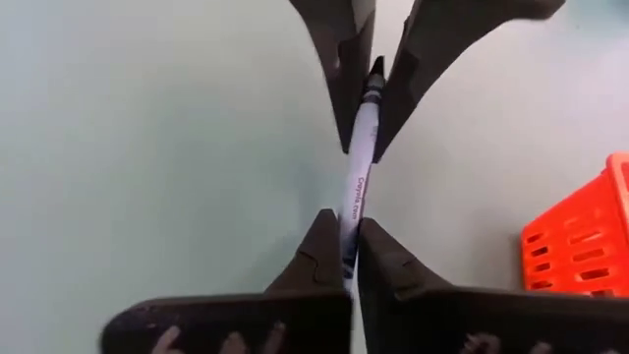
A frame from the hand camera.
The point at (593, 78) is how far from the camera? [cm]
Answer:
21cm
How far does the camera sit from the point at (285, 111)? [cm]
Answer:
14cm
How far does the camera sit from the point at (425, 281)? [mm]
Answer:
65mm
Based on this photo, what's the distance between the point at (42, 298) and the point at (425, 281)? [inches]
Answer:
4in
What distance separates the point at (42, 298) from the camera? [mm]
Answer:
95mm
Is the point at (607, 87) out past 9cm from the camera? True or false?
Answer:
true
